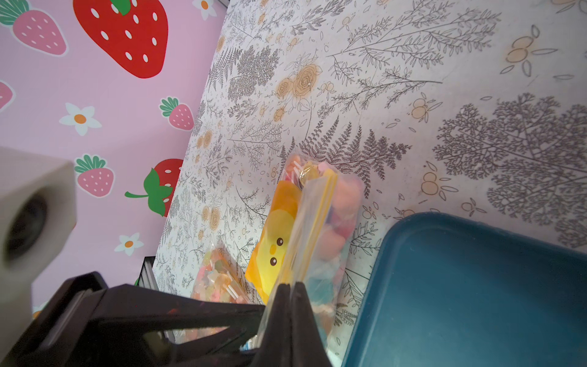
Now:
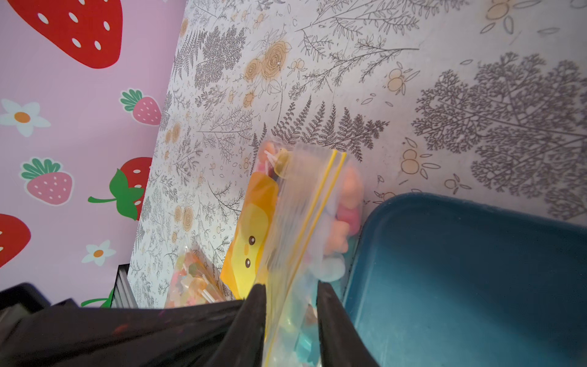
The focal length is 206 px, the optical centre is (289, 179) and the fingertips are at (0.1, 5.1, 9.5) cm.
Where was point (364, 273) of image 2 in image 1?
[382, 281]
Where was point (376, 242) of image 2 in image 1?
[395, 255]
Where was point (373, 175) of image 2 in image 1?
[395, 193]
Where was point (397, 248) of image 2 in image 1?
[414, 262]
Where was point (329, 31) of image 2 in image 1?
[358, 59]
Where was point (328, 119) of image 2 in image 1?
[354, 138]
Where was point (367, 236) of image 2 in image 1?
[387, 249]
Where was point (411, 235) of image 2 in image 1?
[427, 251]
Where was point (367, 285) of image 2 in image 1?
[385, 293]
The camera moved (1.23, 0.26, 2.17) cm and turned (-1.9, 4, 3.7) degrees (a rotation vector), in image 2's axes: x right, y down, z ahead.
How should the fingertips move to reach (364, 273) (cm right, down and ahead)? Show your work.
In image 1: (382, 281)
Lens distortion: small
With the camera's turn undone = (382, 281) rotated by (1.9, -4, -3.7) degrees = (370, 264)
Shift in y = 264 - 273 = -9 px, too small to triangulate
Depth: about 14.6 cm
Right of the camera: about 5.3 cm
Down from the camera: about 6.2 cm
Offset = (right, down, depth) - fingertips = (5.3, 6.2, 14.6) - (0.1, 5.1, 9.5) = (5.2, 1.1, 5.1) cm
Is that point where the fingertips would close? no
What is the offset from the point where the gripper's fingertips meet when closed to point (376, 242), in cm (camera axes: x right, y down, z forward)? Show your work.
In image 1: (395, 255)
Lens distortion: small
With the camera's turn undone = (395, 255) rotated by (1.9, -4, -3.7) degrees = (381, 239)
Shift in x = 381 - 376 = 5 px, too small to triangulate
Depth: about 14.4 cm
Right of the camera: about 6.1 cm
Down from the camera: about 4.1 cm
Offset = (right, down, depth) - fingertips = (6.1, 4.1, 14.4) - (0.1, 5.1, 9.5) = (6.0, -1.0, 4.9) cm
Is that point where the fingertips would close? no
